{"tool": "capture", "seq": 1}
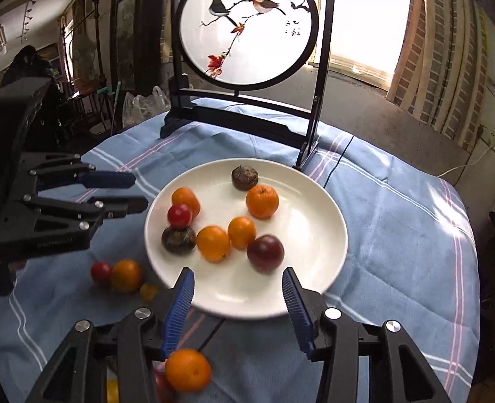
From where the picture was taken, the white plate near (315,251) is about 25.7 cm away.
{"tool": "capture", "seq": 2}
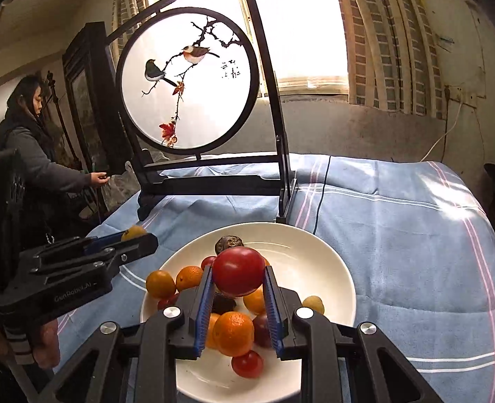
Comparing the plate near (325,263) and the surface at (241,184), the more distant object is the surface at (241,184).
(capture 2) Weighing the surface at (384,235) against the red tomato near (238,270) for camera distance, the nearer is the red tomato near (238,270).
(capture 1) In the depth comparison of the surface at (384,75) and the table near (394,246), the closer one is the table near (394,246).
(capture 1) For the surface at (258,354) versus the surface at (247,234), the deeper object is the surface at (247,234).
